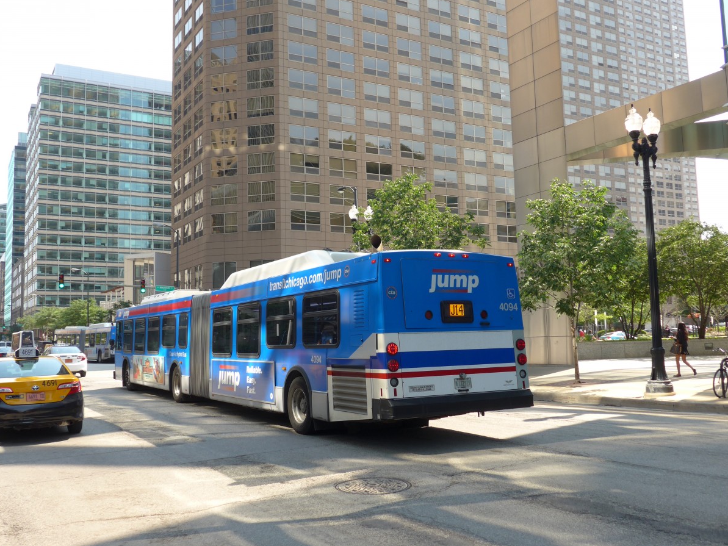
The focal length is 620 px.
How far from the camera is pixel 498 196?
6839 cm

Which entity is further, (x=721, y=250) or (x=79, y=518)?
(x=721, y=250)

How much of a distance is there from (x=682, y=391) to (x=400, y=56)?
53.3m

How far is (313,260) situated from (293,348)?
1.65 meters

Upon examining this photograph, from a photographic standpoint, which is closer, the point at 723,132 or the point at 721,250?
the point at 723,132

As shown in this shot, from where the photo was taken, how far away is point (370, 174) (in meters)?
60.6

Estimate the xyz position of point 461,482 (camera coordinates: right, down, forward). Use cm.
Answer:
(111, 238, 708)

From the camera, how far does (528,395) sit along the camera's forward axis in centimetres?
1024

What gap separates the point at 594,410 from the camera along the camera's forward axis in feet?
46.5

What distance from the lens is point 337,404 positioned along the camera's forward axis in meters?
9.89

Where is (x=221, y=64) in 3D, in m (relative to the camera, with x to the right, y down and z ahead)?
(-13.60, -19.82, 59.13)

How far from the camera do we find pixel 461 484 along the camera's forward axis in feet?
22.9

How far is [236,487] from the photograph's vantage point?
725 centimetres

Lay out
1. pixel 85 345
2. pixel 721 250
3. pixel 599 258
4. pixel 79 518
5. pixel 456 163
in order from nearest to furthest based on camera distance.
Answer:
pixel 79 518, pixel 599 258, pixel 721 250, pixel 85 345, pixel 456 163

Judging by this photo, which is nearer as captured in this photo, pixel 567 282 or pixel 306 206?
pixel 567 282

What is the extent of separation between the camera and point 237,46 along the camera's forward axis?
193 ft

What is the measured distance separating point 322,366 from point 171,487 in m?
3.56

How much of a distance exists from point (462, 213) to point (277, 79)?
2338cm

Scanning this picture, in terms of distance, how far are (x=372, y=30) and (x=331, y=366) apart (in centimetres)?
5782

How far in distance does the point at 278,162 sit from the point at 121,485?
50912mm

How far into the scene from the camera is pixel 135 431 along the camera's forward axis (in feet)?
39.4

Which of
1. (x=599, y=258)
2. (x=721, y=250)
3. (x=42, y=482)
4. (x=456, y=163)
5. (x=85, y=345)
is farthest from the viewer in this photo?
(x=456, y=163)

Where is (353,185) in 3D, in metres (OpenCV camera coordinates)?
(-0.99, -8.38, 59.24)
